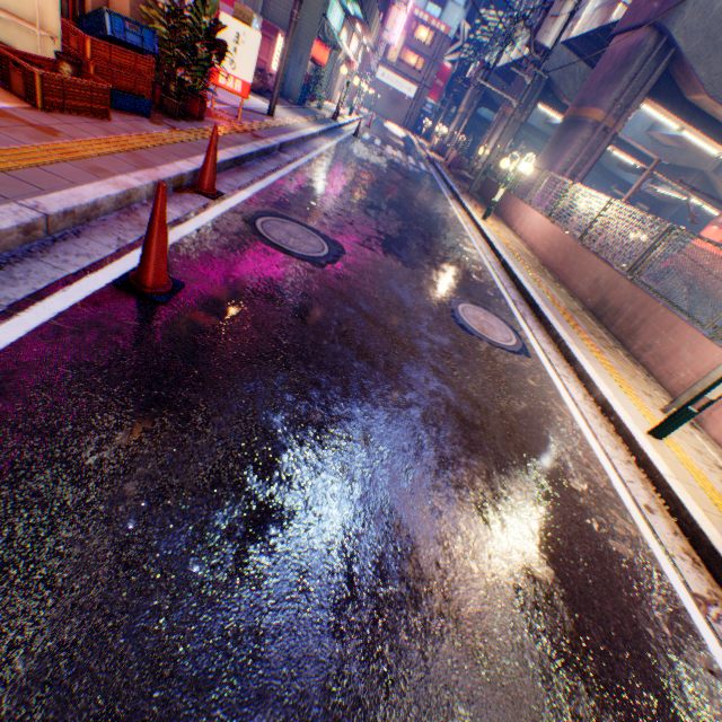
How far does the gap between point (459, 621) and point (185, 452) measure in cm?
178

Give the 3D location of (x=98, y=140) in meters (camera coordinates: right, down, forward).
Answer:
(-3.08, -2.59, 4.23)

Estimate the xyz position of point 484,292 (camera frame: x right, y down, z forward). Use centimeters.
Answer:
(241, -133, 704)

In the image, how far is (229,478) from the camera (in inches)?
80.3

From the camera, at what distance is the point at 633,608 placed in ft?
8.44

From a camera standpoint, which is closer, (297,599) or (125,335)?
(297,599)

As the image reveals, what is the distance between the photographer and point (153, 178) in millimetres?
4094

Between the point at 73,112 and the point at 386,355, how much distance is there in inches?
194

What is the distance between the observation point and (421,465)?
2.76 metres

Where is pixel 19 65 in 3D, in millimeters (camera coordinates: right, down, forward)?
(-3866, -3342, 4090)

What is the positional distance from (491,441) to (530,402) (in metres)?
1.28

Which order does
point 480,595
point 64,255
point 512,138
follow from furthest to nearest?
point 512,138, point 64,255, point 480,595

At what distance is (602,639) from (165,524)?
8.88ft

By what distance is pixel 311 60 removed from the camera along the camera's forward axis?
16.0 m

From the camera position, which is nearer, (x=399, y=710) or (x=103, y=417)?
(x=399, y=710)

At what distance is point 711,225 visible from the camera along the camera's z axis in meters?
27.1

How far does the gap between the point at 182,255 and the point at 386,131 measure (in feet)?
122

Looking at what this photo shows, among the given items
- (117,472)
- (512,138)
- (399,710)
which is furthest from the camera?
(512,138)

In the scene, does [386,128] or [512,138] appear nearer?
[512,138]

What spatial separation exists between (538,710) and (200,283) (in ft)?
12.3

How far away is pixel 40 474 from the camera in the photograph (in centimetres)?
167

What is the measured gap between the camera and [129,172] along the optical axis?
156 inches

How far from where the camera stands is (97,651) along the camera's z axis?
133 centimetres
